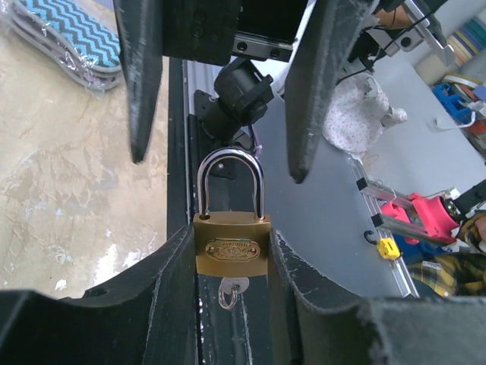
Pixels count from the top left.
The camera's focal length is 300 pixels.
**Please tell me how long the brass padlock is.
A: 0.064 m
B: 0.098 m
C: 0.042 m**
A: 0.064 m

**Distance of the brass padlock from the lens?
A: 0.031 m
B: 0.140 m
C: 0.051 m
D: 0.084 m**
B: 0.140 m

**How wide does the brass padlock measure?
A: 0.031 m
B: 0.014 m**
A: 0.031 m

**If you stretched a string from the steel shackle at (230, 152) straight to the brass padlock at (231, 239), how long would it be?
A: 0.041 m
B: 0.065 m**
A: 0.041 m

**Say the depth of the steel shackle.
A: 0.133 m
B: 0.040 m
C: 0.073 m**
A: 0.133 m

